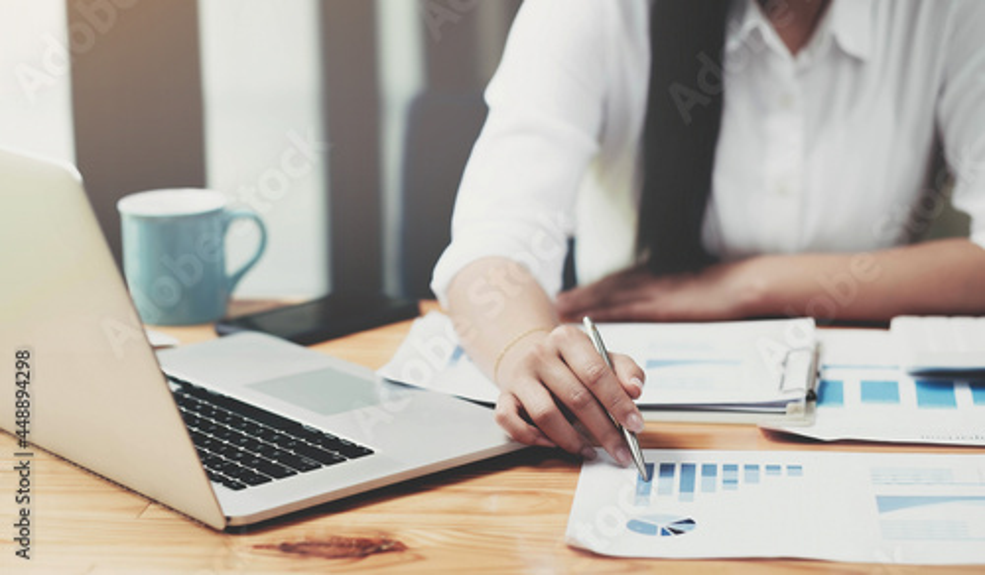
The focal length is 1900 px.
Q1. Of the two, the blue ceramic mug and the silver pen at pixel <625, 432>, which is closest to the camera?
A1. The silver pen

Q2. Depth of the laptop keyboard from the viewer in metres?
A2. Around 1.15 m

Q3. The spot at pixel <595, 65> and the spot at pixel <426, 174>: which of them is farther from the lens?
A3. The spot at pixel <426, 174>

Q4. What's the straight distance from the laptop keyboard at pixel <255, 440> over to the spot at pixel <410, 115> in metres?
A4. Around 0.78 m

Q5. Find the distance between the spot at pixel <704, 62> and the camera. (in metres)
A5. Around 1.59 m

